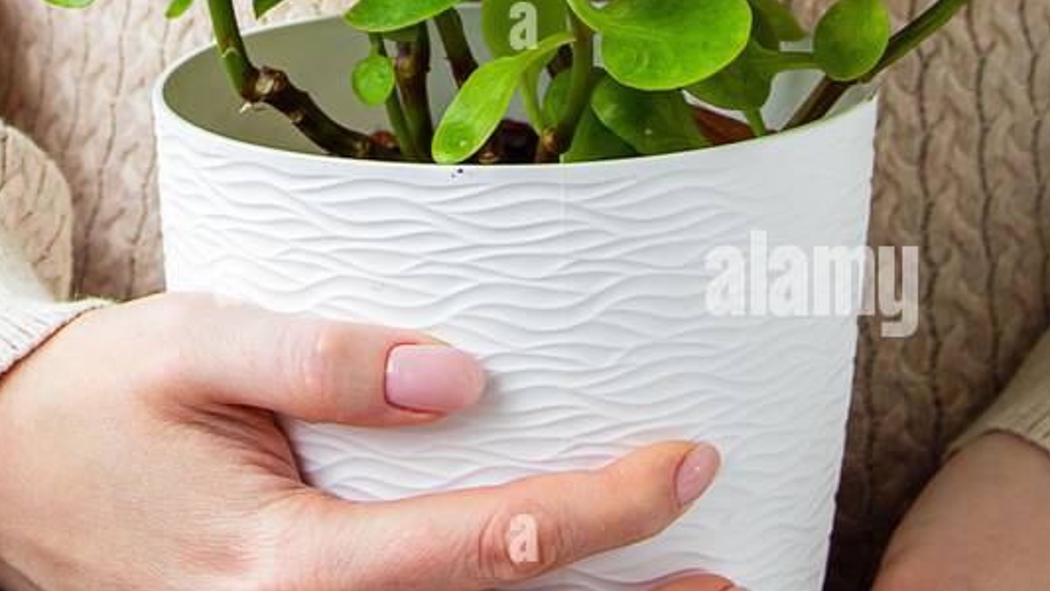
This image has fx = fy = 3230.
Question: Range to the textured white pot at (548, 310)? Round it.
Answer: 64 centimeters

